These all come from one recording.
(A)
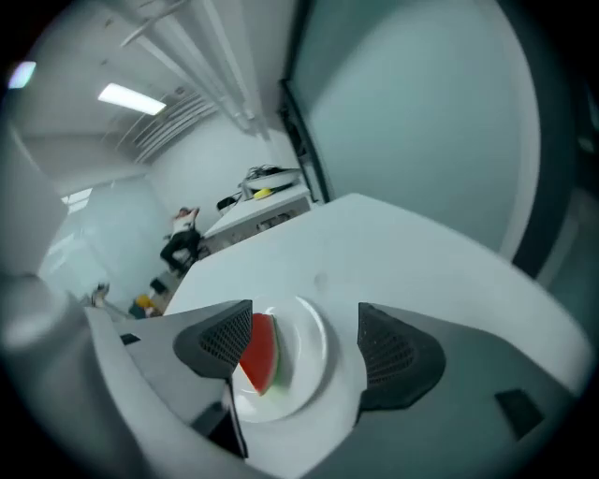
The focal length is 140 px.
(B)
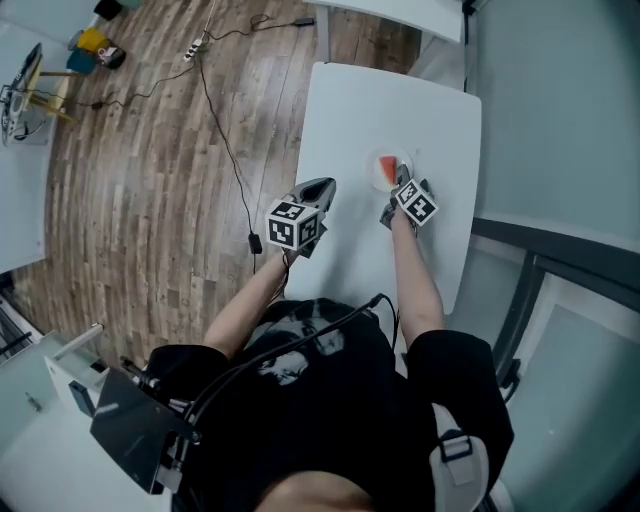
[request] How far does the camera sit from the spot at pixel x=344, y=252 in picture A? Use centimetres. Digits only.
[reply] 31.0
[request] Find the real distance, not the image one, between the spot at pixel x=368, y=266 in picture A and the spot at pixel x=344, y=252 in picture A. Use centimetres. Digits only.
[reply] 6.8
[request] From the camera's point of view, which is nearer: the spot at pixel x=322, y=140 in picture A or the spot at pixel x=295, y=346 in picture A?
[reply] spot at pixel x=295, y=346 in picture A
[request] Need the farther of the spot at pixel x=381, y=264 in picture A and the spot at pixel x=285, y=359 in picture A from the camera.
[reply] spot at pixel x=381, y=264 in picture A
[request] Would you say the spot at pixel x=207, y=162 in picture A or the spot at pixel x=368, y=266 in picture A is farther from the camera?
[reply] spot at pixel x=207, y=162 in picture A
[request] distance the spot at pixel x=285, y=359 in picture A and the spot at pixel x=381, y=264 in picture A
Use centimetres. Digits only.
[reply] 22.6
